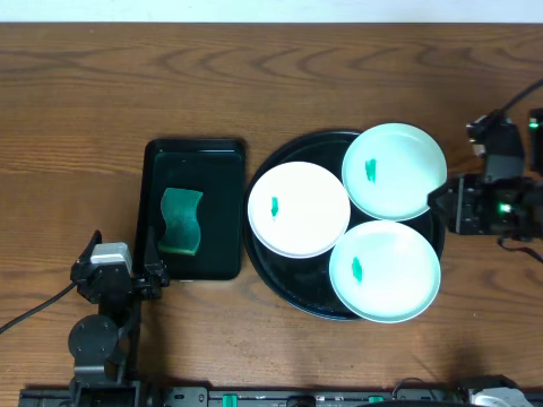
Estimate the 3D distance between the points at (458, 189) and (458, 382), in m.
0.318
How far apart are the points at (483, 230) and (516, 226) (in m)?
0.050
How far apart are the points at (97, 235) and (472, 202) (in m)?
0.508
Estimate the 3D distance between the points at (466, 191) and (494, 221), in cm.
4.1
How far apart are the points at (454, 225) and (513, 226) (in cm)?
5.8
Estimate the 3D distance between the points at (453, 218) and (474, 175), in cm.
5.1
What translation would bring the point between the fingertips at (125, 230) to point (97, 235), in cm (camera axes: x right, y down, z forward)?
-3.6, 0.8, -1.1
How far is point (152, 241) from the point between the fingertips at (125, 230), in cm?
5.6
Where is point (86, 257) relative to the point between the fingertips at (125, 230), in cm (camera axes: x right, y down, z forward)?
-4.0, 3.5, -4.9
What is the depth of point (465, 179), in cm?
54.6
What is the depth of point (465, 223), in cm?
55.0
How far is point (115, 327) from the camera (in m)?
0.597
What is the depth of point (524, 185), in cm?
51.2
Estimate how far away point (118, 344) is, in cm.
59.6
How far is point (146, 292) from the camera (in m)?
0.714
